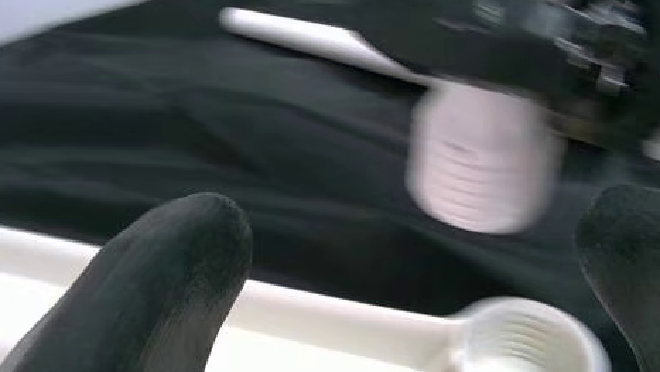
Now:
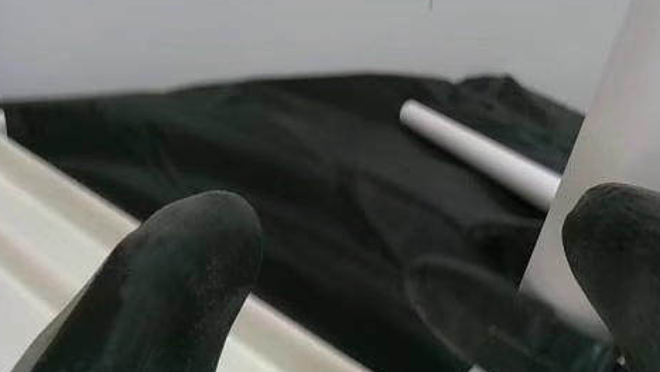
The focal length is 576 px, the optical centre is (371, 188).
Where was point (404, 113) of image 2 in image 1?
[225, 21]
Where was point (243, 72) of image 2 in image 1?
[31, 21]
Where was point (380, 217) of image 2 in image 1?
[229, 130]
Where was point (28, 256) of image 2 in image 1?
out of view
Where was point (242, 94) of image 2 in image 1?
[39, 46]
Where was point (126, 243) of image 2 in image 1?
on the gripper
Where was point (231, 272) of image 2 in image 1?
on the gripper
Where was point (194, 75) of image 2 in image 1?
out of view
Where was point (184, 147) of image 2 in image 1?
out of view
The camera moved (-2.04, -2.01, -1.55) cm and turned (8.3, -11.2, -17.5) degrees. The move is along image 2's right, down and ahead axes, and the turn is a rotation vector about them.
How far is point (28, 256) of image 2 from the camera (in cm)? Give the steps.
In image 1: out of view, so can't triangulate
Depth ~ 32.6 cm
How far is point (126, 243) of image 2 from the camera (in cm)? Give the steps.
In image 1: it moves with the camera, so can't triangulate
Depth ~ 7.8 cm
